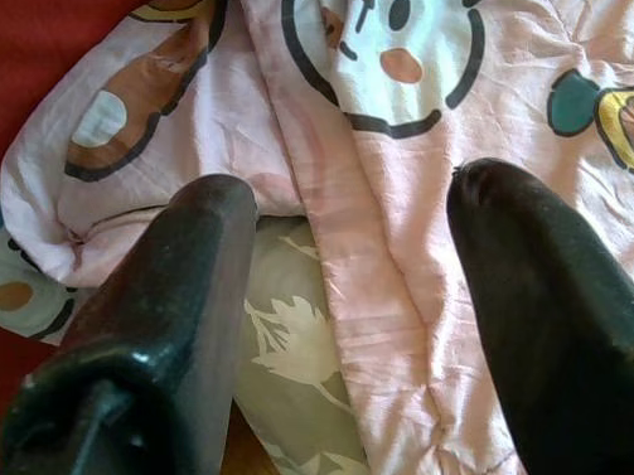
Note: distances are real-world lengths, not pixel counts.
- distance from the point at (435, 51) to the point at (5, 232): 338 mm
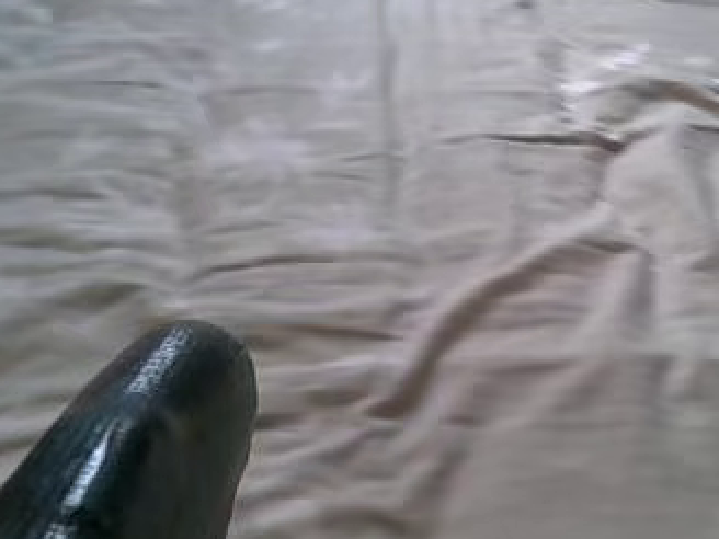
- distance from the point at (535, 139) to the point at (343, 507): 338 mm
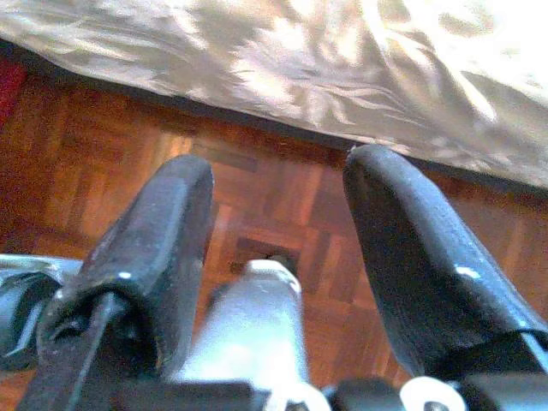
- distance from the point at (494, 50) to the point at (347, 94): 140 mm
